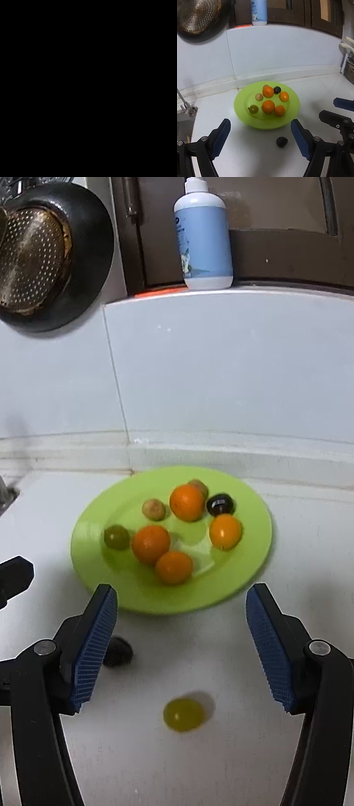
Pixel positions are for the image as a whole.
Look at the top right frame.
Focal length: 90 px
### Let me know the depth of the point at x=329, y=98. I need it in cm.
32.9 centimetres.

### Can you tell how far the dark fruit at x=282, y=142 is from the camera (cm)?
18.9 centimetres.

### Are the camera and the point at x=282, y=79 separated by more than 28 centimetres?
Yes.

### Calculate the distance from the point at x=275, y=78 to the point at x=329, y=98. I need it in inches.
10.3 inches.

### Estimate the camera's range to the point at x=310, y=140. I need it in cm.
6.7 centimetres.

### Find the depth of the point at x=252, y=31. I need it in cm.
28.5 centimetres.

